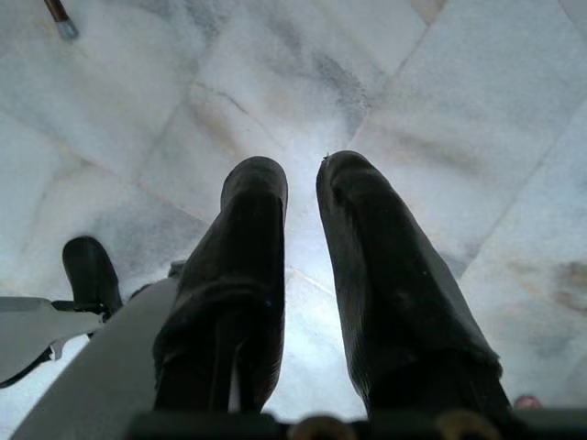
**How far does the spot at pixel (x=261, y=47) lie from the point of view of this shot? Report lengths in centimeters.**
61.5 cm.

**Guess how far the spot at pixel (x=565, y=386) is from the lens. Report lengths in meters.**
0.736 m.

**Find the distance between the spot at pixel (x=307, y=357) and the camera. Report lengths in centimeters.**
66.0 cm.

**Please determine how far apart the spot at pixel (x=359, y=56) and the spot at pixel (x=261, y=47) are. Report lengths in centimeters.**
16.9 cm.

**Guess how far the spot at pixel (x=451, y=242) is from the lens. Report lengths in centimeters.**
69.0 cm.

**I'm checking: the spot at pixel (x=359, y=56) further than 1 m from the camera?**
No.

